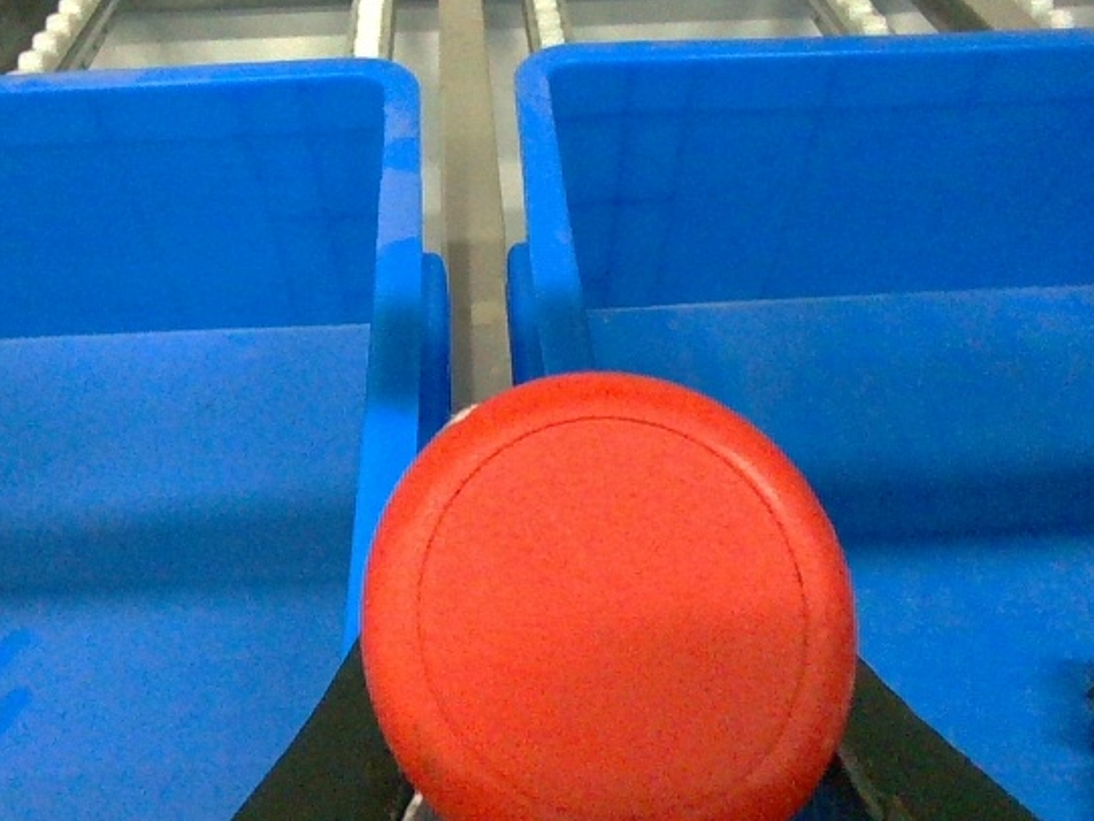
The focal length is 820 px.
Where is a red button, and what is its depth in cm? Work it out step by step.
Location: (607, 597)
Opposite edges: (362, 596), (852, 596)
Size in the image = 852 - 362 = 490 px
Actual size ≈ 3.8 cm
Depth = focal length * actual size / size in the image = 820 * 3.8 / 490 = 6.4 cm
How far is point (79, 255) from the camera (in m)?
0.411
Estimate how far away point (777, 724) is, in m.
0.060
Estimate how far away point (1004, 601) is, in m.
0.361
